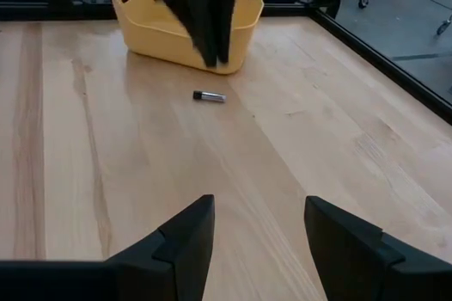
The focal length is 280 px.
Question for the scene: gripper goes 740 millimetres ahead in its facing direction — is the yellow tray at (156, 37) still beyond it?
no
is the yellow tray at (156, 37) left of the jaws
yes
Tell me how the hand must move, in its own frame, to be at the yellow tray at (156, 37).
left by 118 millimetres, up by 76 millimetres, forward by 312 millimetres
